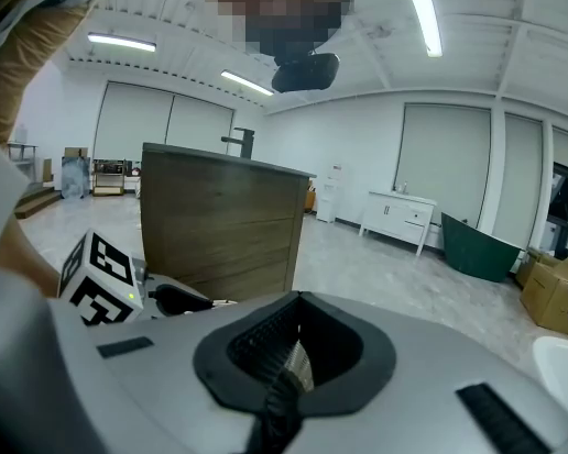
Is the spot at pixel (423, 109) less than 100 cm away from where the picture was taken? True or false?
False

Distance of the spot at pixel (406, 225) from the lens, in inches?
78.7 in

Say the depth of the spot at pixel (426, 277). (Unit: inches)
52.9 in

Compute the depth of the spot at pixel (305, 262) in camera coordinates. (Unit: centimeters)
153.8 cm

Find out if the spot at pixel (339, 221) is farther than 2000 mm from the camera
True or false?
True

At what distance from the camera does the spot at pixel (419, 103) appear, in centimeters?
188.8 cm

